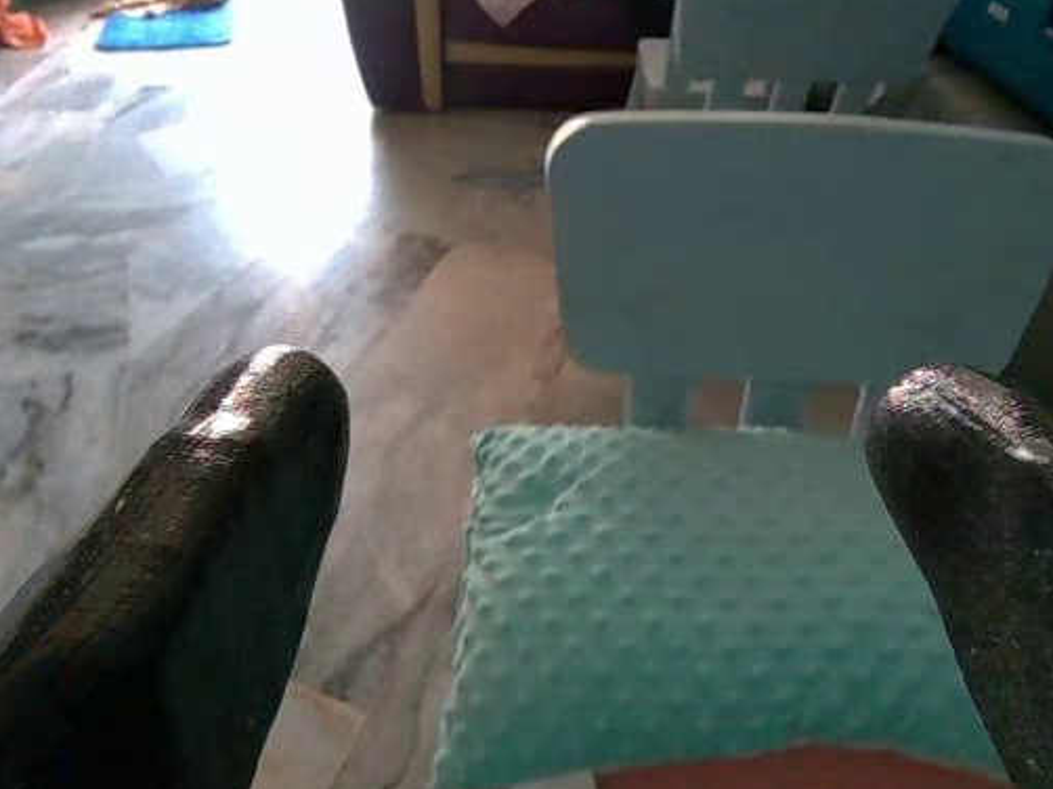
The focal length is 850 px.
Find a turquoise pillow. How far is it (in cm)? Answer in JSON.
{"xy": [684, 596], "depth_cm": 48.3}
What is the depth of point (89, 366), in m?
1.291
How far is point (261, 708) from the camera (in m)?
0.079
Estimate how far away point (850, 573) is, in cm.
48.9
